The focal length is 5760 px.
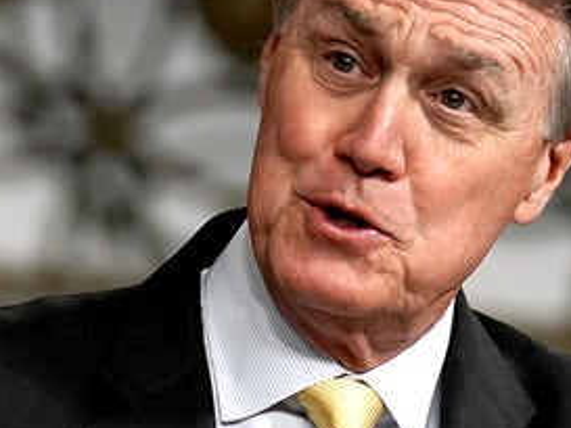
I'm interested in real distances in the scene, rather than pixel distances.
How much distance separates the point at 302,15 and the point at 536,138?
321 millimetres

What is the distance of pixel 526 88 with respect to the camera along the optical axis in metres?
6.46

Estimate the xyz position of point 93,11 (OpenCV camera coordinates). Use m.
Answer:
(-0.38, -0.41, 11.51)

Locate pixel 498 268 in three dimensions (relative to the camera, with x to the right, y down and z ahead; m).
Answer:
(0.43, 0.11, 11.66)

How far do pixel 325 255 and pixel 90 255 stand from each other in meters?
5.18

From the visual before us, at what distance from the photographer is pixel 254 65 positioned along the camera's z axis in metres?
11.7

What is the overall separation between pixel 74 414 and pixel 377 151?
460 mm

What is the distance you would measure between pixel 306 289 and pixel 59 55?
17.3 ft

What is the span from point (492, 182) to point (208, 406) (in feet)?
1.37

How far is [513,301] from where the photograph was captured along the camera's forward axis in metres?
11.7

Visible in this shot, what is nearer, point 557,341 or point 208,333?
point 208,333

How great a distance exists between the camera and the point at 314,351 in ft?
21.3

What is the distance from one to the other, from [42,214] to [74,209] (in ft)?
0.21

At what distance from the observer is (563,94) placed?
21.6ft

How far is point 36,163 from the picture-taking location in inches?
449

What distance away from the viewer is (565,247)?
1180 cm

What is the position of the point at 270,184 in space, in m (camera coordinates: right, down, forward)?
(-0.02, -0.03, 6.31)

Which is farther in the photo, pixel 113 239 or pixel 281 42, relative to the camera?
pixel 113 239

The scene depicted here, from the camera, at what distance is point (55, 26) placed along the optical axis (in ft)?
37.6

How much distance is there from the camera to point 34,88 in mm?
11397

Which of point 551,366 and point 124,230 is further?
point 124,230
